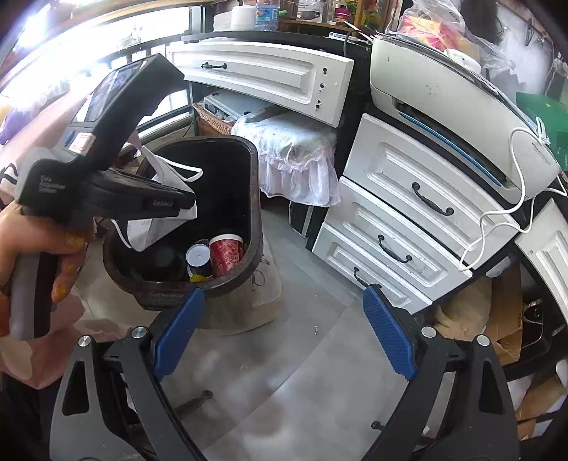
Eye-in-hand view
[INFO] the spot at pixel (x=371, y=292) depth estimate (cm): 10.5
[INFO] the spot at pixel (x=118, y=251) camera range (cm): 23.1
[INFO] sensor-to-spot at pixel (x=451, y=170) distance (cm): 31.7
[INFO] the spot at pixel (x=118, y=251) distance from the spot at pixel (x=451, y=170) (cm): 56.9
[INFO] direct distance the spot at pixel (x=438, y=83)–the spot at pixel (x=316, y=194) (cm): 39.3
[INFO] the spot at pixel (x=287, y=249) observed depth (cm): 87.6
